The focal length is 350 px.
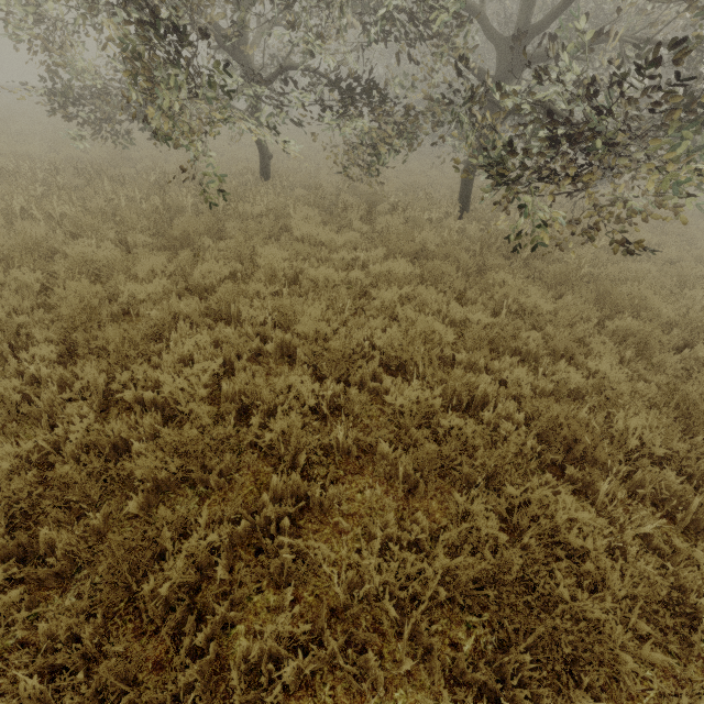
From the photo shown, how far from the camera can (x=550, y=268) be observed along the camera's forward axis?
22.7ft

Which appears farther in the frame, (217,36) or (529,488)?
(217,36)

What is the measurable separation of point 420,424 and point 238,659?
2.75 metres

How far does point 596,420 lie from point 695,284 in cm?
598

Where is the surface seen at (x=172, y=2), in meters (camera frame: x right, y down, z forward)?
(-4.07, -7.89, 7.96)

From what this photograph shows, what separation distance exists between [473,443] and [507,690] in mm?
1859

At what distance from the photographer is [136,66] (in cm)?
497

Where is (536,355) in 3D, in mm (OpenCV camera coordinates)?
(2832, 59, 5410)

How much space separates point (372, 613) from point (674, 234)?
13430 mm

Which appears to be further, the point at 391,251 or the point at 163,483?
the point at 391,251

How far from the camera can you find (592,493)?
11.7ft

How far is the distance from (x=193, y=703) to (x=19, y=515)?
2.08 metres

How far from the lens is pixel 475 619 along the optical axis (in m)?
2.68

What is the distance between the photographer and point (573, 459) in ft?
12.6

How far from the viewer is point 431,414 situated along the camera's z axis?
4.24 m

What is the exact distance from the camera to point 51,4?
17.3 ft

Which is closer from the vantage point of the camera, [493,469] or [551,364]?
[493,469]

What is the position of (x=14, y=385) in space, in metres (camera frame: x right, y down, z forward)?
(-3.64, 0.36, 3.80)

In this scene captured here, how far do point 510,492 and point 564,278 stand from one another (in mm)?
5602

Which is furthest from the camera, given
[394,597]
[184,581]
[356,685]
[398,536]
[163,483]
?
[163,483]

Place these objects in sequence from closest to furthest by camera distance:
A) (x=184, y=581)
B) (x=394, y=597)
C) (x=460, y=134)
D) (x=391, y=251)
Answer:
(x=184, y=581), (x=394, y=597), (x=391, y=251), (x=460, y=134)

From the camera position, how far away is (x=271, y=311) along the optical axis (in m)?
5.26

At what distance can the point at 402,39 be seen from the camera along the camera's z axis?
7.05 m
